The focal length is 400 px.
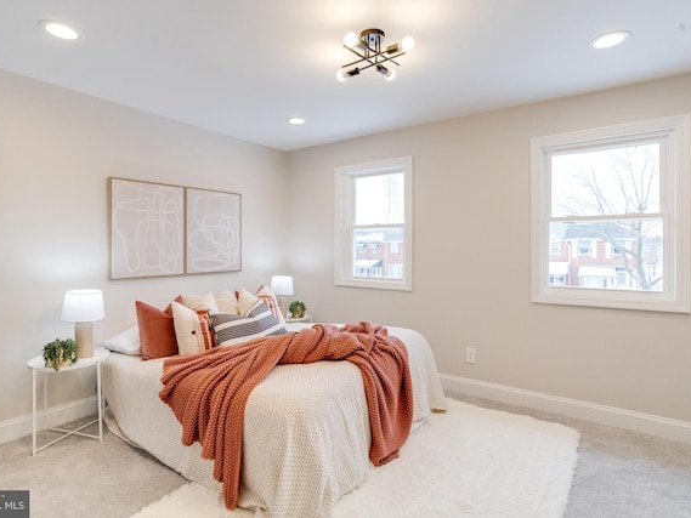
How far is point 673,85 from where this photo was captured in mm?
2819

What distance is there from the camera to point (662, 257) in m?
2.94

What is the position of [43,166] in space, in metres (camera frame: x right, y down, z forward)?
(-2.16, -0.66, 2.82)

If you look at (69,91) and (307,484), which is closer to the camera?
(307,484)

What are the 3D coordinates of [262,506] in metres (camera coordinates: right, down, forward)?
(-0.39, 1.17, 1.89)

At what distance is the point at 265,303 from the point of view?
321 cm

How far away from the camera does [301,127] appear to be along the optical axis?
12.9 feet

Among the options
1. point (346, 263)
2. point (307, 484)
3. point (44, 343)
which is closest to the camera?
point (307, 484)

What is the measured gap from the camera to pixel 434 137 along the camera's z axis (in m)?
3.81

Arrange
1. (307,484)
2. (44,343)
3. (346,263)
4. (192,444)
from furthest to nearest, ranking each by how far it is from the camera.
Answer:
(346,263) → (44,343) → (192,444) → (307,484)

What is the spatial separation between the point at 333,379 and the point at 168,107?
2646 millimetres

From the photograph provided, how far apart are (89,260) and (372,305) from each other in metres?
2.59

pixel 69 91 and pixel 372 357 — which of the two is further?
pixel 69 91

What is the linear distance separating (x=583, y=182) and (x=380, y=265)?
1957 mm

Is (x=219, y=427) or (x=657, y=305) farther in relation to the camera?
(x=657, y=305)

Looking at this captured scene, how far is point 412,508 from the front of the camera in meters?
2.00

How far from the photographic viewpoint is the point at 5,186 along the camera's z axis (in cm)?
264

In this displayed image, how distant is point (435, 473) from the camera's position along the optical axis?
7.54 ft

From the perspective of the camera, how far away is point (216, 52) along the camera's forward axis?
96.2 inches

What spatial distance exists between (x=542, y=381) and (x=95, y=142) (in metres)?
4.04

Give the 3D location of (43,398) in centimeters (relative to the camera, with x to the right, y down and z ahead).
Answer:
(-219, 101, 285)

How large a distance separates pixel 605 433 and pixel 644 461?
0.38 m

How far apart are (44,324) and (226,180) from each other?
2.06 m
